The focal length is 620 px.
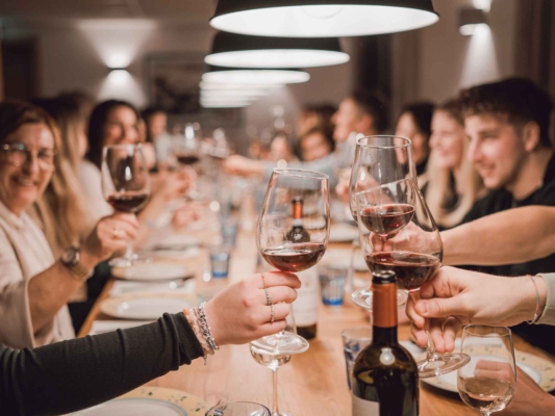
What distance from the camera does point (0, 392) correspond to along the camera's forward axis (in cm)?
104

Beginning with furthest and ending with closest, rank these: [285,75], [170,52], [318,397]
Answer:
1. [170,52]
2. [285,75]
3. [318,397]

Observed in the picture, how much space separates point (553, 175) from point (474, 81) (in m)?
3.44

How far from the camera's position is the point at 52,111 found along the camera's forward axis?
308cm

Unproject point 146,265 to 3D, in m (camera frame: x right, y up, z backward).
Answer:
(-0.50, -0.22, -2.38)

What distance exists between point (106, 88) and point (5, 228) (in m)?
8.86

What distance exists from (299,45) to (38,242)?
1.04m

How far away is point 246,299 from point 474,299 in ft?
1.41

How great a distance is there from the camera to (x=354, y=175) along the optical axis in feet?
3.62

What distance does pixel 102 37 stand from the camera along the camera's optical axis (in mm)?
10071

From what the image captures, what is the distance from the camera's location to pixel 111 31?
1008 centimetres

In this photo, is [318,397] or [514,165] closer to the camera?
[318,397]

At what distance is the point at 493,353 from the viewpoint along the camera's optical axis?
998mm

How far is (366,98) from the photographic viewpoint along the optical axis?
433cm

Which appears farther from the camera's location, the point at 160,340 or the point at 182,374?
the point at 182,374

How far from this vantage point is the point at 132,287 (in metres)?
2.08

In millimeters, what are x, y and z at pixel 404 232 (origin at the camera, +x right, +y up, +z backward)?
(231, -44, -1126)

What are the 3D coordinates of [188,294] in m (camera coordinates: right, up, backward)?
(-0.27, -0.27, -1.93)

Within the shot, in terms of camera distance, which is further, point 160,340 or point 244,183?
point 244,183

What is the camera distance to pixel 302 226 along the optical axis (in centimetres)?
103

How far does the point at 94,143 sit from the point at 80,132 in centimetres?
37

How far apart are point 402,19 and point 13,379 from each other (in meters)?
1.02

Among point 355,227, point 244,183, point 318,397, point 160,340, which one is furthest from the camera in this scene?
point 244,183
